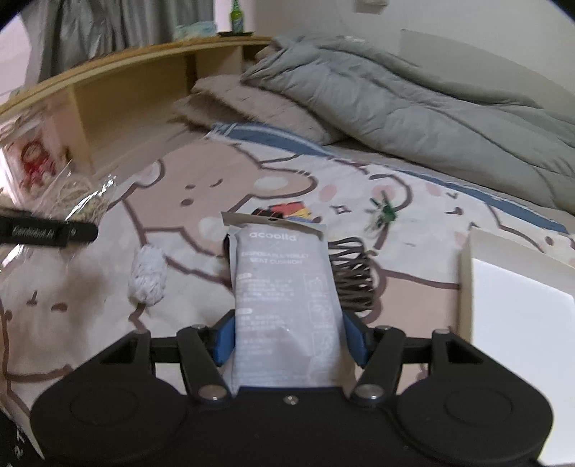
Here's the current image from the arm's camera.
- How far is the spot at (516, 214) from me, looking through this camera? Give it in inches. Tell me briefly.
- The spot at (516, 214) sits about 16.9in away.
- How far away from the viewer does the spot at (483, 269) sit? Give it in inches. Tell me briefly.
- I'd say 12.9in.
- Distance, the spot at (516, 214) to the spot at (325, 295)? Give it in inches. Tell me briefly.
- Around 22.3in.
- depth from camera for the spot at (180, 164)
Give it in inches. Tell me briefly.
- Depth: 20.8in.
- Say how far the spot at (483, 269) is from the spot at (283, 342). Give it in inches. Tell me briefly.
- Around 14.2in, point to point.
